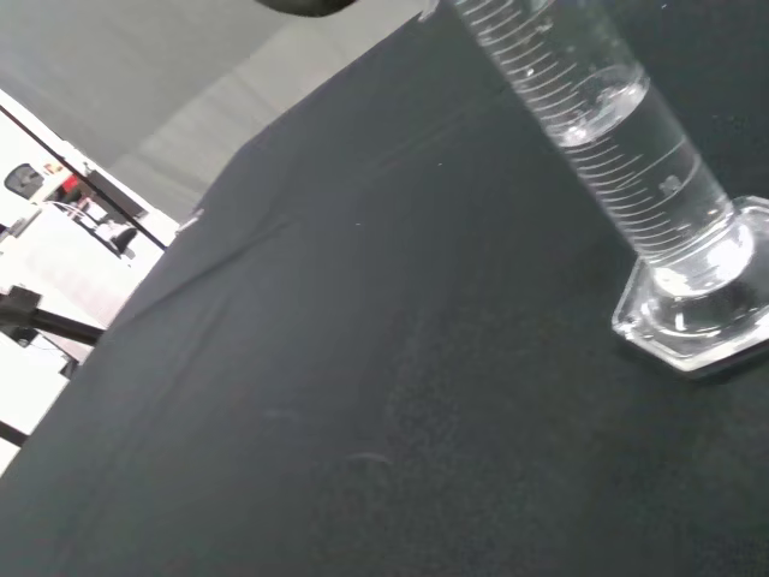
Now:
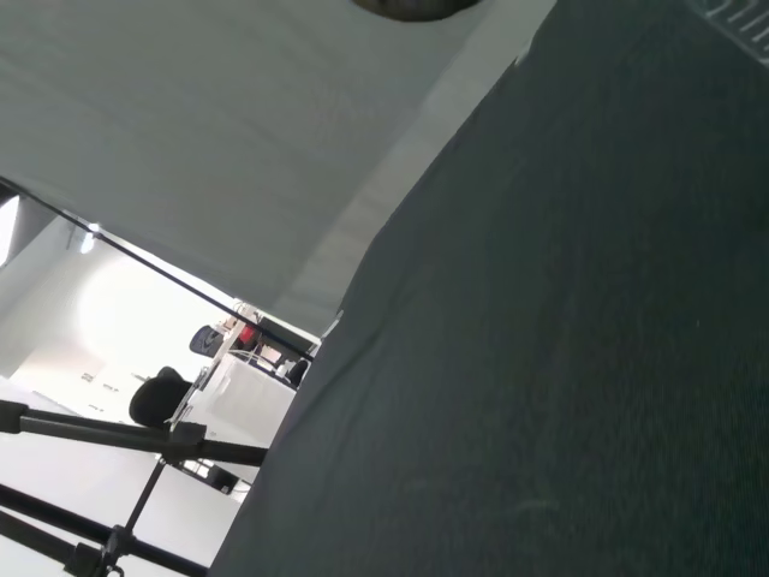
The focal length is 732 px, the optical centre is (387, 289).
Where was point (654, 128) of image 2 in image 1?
[526, 163]
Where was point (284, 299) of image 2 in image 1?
[128, 159]
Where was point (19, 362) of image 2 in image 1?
out of view
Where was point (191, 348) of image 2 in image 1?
[6, 184]
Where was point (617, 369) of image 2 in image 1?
[456, 367]
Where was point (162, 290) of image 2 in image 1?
out of view
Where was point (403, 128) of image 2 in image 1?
[289, 18]
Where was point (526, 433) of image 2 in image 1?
[375, 396]
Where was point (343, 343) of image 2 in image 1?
[201, 245]
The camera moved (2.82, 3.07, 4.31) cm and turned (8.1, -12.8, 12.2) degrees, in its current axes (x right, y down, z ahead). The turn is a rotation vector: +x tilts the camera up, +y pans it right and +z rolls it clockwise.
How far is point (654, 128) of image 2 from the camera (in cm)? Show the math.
Match in image 1: (526, 163)
Lens distortion: small
Without the rotation = (526, 163) rotated by (-8.1, 12.8, -12.2) degrees = (680, 217)
Parallax in y = 217 − 128 = 89 px
Pixels from centre = 217 − 289 = -72 px
Depth = (focal length × move down − pixels from centre × move ahead) ÷ parallax = (732 × 3.07 − (-72) × 4.31) ÷ 89 = (2247.24 − (-310.32)) ÷ 89 = 2557.56 ÷ 89 = 28.7 cm
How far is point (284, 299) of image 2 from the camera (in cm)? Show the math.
Match in image 1: (128, 159)
Lens distortion: small
Without the rotation = (128, 159) rotated by (-8.1, 12.8, -12.2) degrees = (293, 305)
Parallax in x = 293 − 284 = 9 px, too small to triangulate
Depth by eye ≈ 269.5 cm
